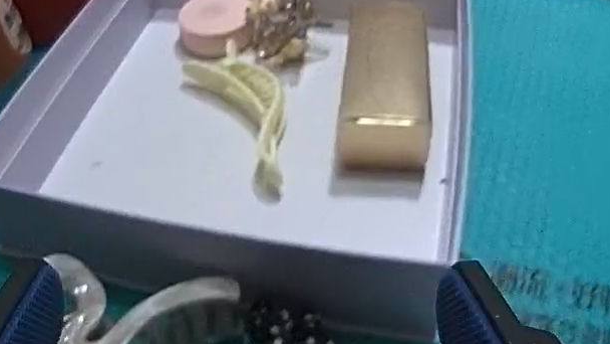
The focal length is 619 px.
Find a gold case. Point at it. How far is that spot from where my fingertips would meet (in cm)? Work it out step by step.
Where the fingertips would meet: pixel (255, 270), depth ≈ 12.9 cm
Gold case: pixel (384, 97), depth ≈ 29.4 cm
Ahead = object depth - fingertip depth = 29.4 - 12.9 = 16.5 cm
Right of the fingertips ≈ 6.4 cm
Down from the fingertips ≈ -3.7 cm
Total distance = √(ahead² + right² + down²) = √(16.5² + 6.4² + (-3.7)²) = 18.1 cm
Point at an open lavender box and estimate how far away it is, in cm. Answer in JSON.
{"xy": [63, 138], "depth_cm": 34.5}
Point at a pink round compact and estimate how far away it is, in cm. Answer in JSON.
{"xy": [216, 22], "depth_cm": 38.7}
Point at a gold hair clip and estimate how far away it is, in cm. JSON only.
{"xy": [279, 24], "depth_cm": 36.3}
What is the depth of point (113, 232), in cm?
24.8
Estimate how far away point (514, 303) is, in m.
0.245
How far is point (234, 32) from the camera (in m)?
0.379
